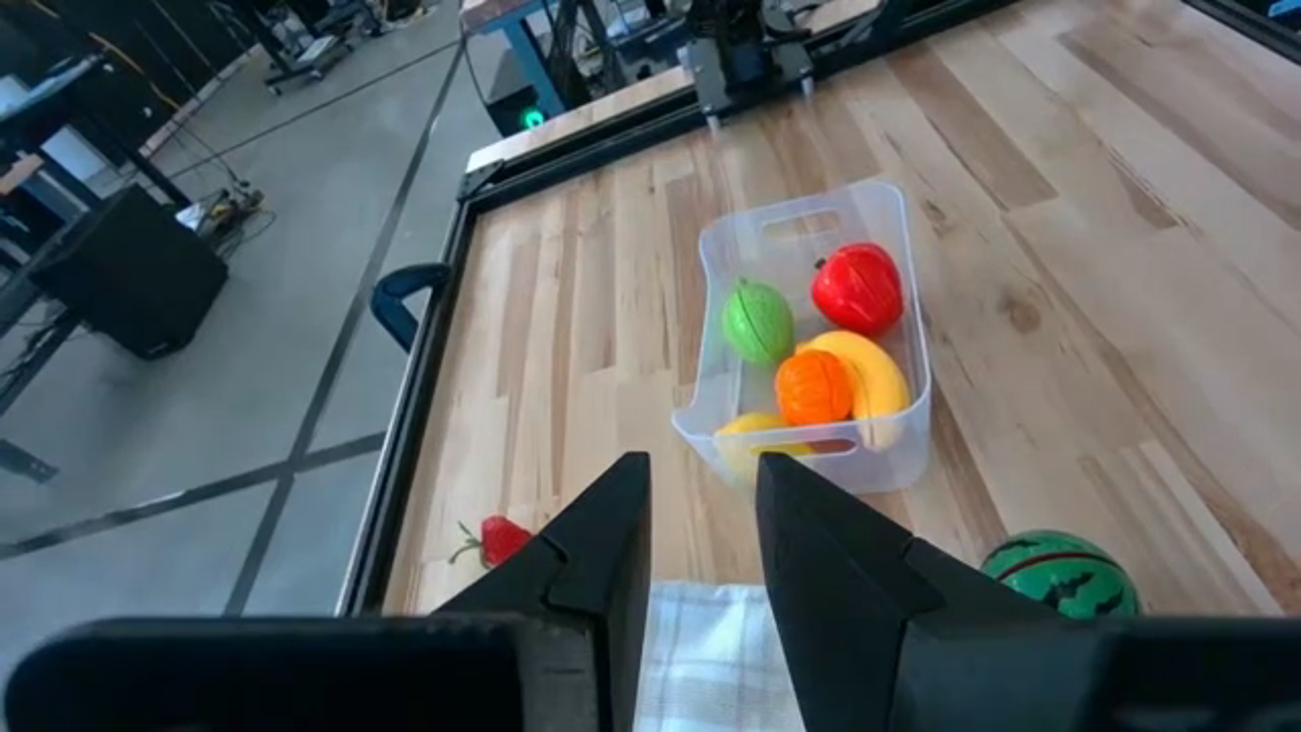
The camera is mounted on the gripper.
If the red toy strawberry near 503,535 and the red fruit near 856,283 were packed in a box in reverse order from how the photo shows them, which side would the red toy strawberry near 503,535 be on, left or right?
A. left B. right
B.
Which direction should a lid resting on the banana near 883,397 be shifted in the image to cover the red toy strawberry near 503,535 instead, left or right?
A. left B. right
A.
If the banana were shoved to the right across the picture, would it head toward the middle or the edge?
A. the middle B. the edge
B.
